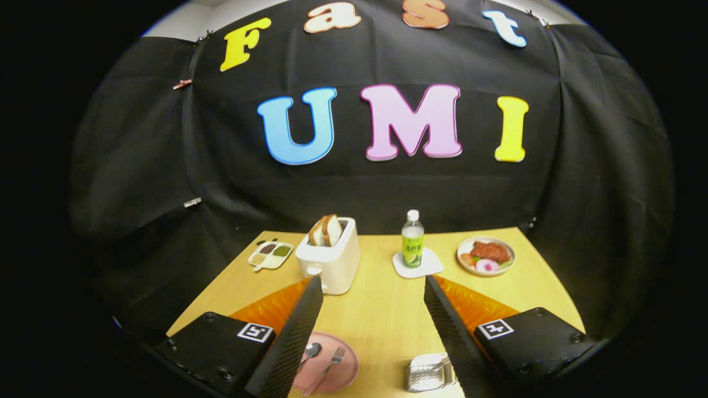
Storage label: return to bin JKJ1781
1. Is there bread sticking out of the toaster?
Yes, bread is sticking out of the top of the toaster.
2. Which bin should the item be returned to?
Bin JKJ1781
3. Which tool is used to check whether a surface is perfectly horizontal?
A spirit level
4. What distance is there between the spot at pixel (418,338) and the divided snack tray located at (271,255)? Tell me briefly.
Around 598 millimeters.
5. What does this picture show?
A two-fingered gripper reaches toward a wooden table set with a toaster, a bottle, plates and food, in front of a black curtain with colourful letters.
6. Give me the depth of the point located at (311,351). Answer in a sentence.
It's roughly 320 millimeters from the lens.
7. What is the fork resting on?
The fork is resting on a pink plate.
